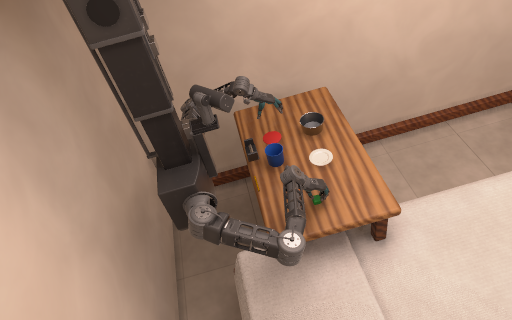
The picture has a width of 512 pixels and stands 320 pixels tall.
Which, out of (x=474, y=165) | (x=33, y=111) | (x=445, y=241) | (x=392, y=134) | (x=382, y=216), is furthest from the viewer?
(x=392, y=134)

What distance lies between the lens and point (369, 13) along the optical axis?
2.35m

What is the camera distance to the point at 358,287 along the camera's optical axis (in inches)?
66.51

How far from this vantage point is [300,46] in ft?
7.88

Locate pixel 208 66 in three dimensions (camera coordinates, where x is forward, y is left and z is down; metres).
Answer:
(2.364, 0.289, -0.569)

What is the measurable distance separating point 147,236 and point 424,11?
215.3 centimetres

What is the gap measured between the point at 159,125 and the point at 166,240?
56.23 inches

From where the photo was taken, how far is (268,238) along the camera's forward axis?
1.33m

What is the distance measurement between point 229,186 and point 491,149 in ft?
6.36

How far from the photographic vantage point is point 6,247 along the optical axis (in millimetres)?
996

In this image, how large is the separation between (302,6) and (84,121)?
4.414 ft

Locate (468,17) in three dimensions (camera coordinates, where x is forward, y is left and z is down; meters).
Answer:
(2.515, -1.375, -0.922)

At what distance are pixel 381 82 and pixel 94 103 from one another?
1884mm

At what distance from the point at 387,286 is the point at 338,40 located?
4.891 feet

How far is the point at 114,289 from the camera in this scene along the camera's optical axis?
156.3 centimetres

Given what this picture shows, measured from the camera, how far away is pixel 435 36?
2.56m

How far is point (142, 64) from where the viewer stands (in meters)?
1.14

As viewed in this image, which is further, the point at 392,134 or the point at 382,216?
the point at 392,134

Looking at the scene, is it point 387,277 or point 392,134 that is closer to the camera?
point 387,277

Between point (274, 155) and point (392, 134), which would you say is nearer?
point (274, 155)

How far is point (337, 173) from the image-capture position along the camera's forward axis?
6.205 ft

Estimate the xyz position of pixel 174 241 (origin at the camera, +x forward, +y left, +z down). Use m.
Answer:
(2.744, 0.576, 0.576)

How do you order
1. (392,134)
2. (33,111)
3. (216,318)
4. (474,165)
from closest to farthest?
(33,111)
(216,318)
(474,165)
(392,134)
